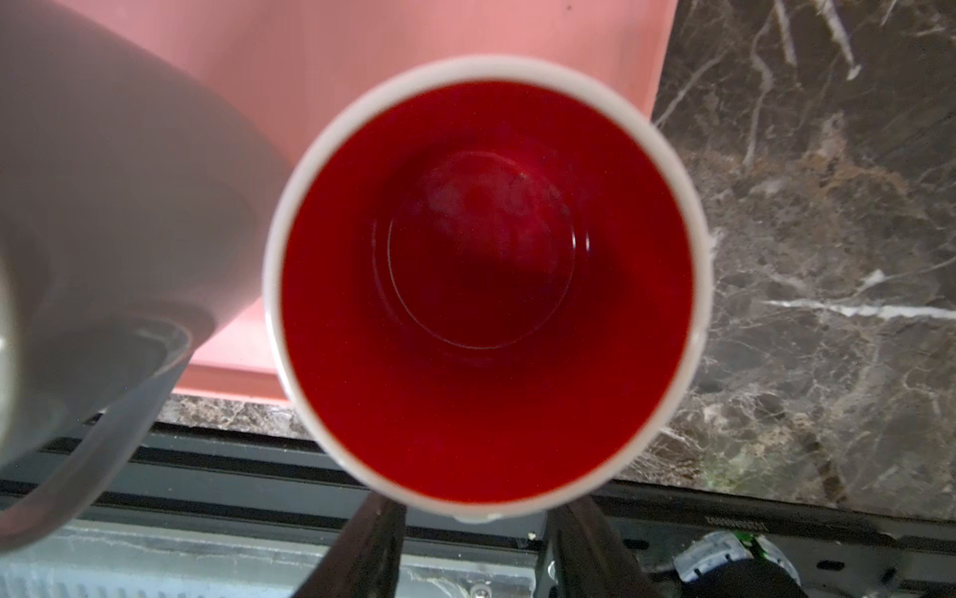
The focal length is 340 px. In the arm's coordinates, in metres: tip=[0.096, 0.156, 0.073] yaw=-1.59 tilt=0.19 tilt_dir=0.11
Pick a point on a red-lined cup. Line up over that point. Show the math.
Red-lined cup: at (486, 289)
Where the gripper would land: (477, 370)
Gap right in the image ≈ 0.003 m
Gap up in the image ≈ 0.040 m
Image right, in the arm's axes = (cos(yaw), sin(yaw)) = (cos(-1.59), sin(-1.59)) = (-0.019, -1.000)
Image up, in the arm's axes = (-sin(yaw), cos(yaw)) = (1.000, -0.019)
Move = gap right × image right + gap up × image up = 0.003 × (-0.019, -1.000) + 0.040 × (1.000, -0.019) = (0.040, -0.004) m
Target = tip + move = (0.096, 0.156) + (0.040, -0.004) = (0.136, 0.152) m
Length of the move = √(0.040² + (-0.004)²) = 0.040 m
Lined up to begin with (within 0.02 m)? 0.040 ≥ 0.02, so no
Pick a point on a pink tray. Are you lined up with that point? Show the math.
Pink tray: at (290, 59)
Where the gripper would land: (477, 370)
Gap right in the image ≈ -0.068 m
Gap up in the image ≈ 0.120 m
Image right, in the arm's axes = (cos(yaw), sin(yaw)) = (cos(-1.59), sin(-1.59)) = (-0.019, -1.000)
Image up, in the arm's axes = (-sin(yaw), cos(yaw)) = (1.000, -0.019)
Move = gap right × image right + gap up × image up = -0.068 × (-0.019, -1.000) + 0.120 × (1.000, -0.019) = (0.121, 0.066) m
Target = tip + move = (0.096, 0.156) + (0.121, 0.066) = (0.217, 0.222) m
Length of the move = √(0.121² + 0.066²) = 0.138 m
Lined up (within 0.02 m)? 0.138 ≥ 0.02, so no
